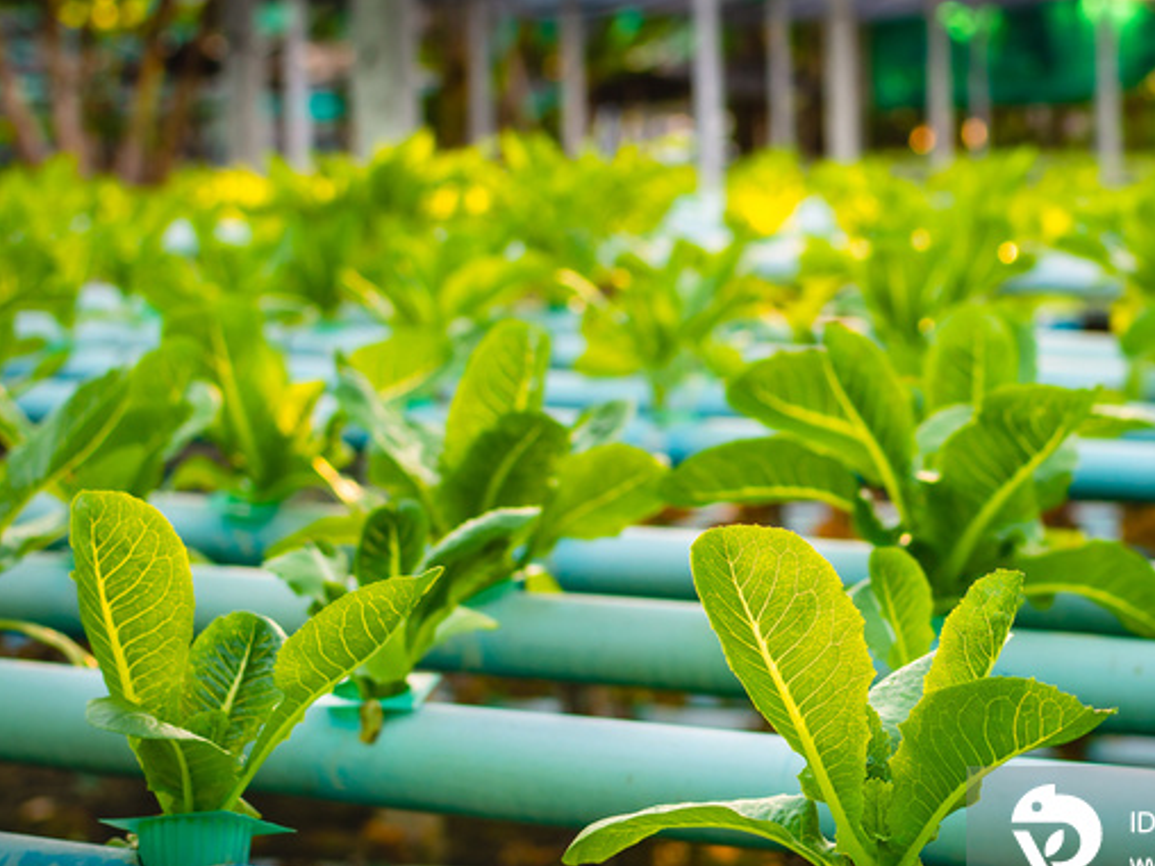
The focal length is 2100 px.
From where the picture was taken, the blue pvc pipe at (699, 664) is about 1057mm away.
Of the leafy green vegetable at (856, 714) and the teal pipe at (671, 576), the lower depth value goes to the leafy green vegetable.
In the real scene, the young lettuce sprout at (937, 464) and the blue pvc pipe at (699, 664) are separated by 156mm, point to point.
